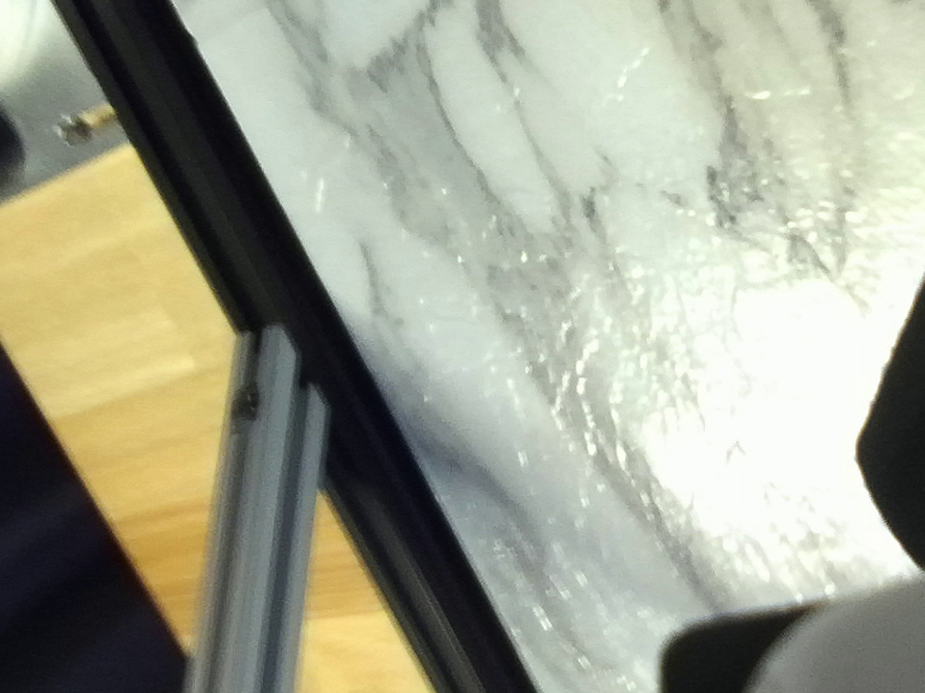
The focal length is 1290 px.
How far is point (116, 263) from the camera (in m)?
0.398
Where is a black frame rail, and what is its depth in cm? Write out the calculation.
Pixel: (177, 106)
Endpoints: (203, 269), (289, 222)
Apparent size = sqrt((289 - 203)^2 + (269 - 222)^2) = 98 px
Real size ≈ 2.6 cm
Distance = focal length * real size / apparent size = 1290 * 2.6 / 98 = 34.2 cm
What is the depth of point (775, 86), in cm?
26.0
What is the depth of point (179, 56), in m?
0.333
